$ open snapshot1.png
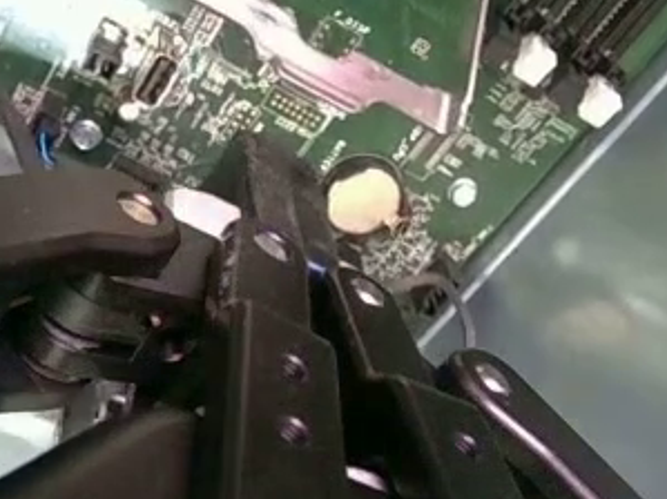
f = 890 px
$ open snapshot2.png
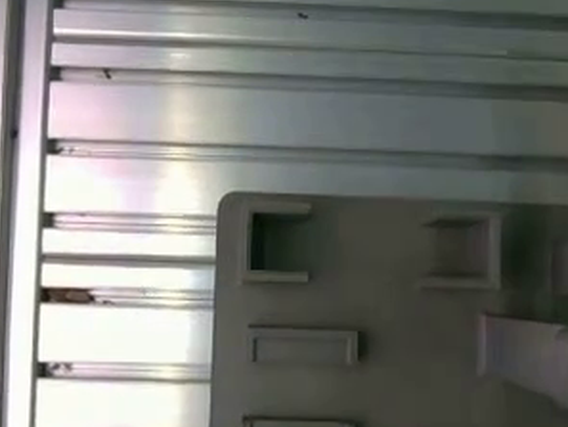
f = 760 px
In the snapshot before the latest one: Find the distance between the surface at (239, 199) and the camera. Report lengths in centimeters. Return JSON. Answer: {"estimate_cm": 14.6}
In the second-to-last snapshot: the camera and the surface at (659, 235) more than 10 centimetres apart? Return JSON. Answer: {"estimate": true}
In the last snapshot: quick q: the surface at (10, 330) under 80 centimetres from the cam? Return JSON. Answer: {"estimate": true}
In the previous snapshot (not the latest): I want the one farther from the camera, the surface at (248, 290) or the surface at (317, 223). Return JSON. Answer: {"estimate": "surface at (317, 223)"}
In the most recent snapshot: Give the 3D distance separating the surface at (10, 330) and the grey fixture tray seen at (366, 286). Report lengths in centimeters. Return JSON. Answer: {"estimate_cm": 19.0}
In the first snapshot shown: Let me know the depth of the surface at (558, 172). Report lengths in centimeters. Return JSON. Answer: {"estimate_cm": 24.5}
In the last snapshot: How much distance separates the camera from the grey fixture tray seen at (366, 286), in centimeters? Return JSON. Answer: {"estimate_cm": 40.0}
